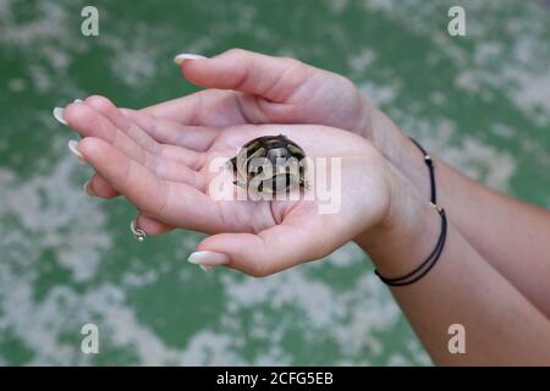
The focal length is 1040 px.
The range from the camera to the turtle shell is 52cm.
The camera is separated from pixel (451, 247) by 52cm.
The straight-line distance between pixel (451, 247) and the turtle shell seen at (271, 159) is 10cm.
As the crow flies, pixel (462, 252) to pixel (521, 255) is 6cm.
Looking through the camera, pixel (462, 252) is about 53cm away.
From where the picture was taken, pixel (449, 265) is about 52cm away.
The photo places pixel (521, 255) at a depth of 57cm.
